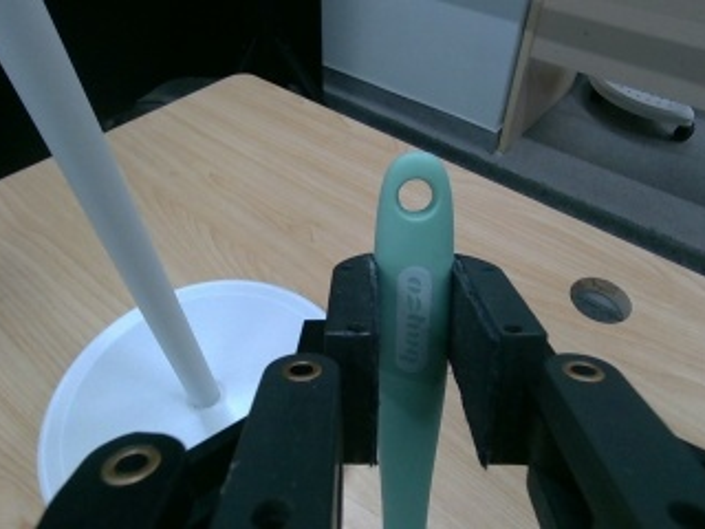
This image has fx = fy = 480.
Query: How much distance separates the camera from the handle at pixel (413, 320)?
Result: approximately 10.3 cm
Query: How much distance separates the camera from the spot at pixel (600, 258)?
Result: approximately 42.3 cm
Query: How much distance separates the camera from the spot at pixel (560, 375)?
Result: approximately 6.8 cm
